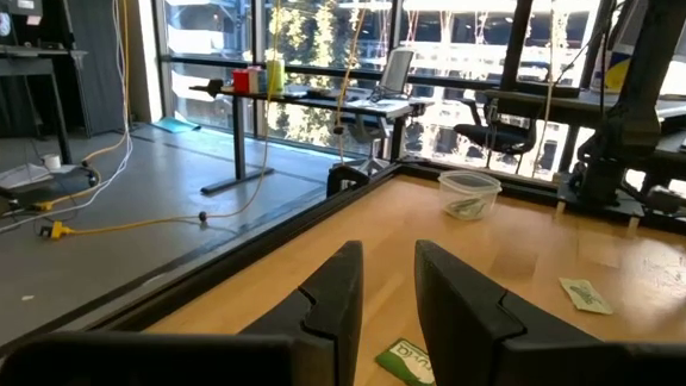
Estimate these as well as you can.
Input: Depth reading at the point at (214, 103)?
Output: 4.3 m from the camera.
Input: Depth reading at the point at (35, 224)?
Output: 2.3 m from the camera.
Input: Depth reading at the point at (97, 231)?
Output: 2.2 m from the camera.
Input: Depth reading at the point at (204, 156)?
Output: 3.6 m from the camera.
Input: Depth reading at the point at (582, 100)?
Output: 1.1 m from the camera.
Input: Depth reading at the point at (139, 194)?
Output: 2.8 m from the camera.
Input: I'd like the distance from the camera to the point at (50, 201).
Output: Around 2.5 m.
